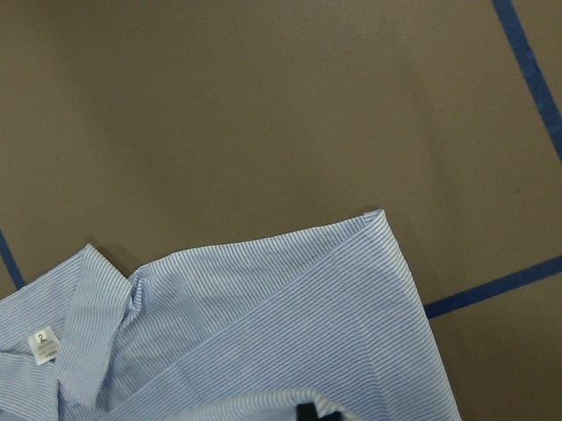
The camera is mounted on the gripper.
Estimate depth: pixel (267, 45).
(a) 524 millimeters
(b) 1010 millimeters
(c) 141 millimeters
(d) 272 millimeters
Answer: d
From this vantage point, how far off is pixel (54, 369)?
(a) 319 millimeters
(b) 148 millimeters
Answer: a
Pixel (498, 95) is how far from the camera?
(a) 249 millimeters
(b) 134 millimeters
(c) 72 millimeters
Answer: a
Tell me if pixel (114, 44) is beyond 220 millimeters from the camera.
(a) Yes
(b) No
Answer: a
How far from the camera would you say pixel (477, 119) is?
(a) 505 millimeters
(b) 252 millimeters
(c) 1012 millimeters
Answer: b
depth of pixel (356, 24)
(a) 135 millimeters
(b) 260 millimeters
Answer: b
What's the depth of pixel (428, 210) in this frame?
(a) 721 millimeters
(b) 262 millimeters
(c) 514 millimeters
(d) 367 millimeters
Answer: b
